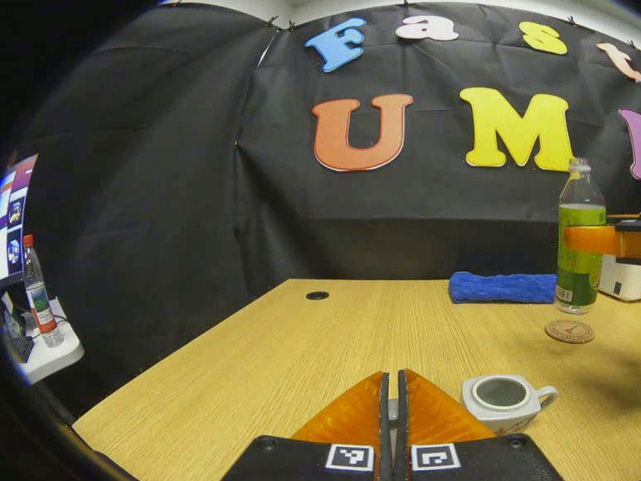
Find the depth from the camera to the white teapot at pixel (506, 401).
about 4.9in

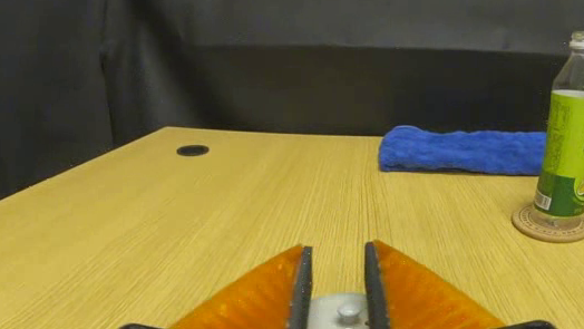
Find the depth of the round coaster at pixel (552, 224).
about 10.4in

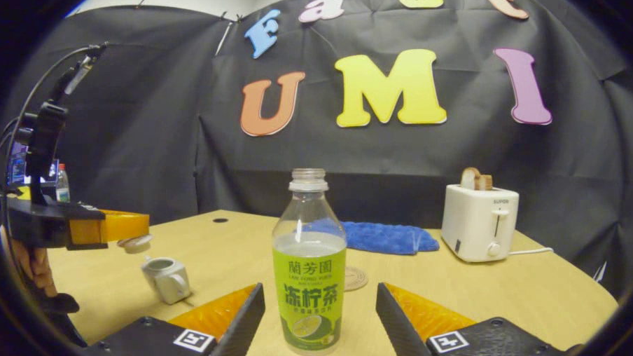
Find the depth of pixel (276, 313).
about 9.4in

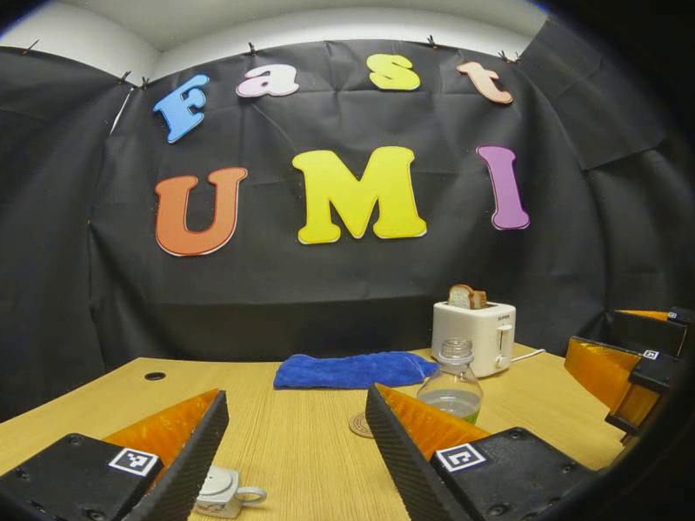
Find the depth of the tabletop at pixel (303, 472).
about 9.1in

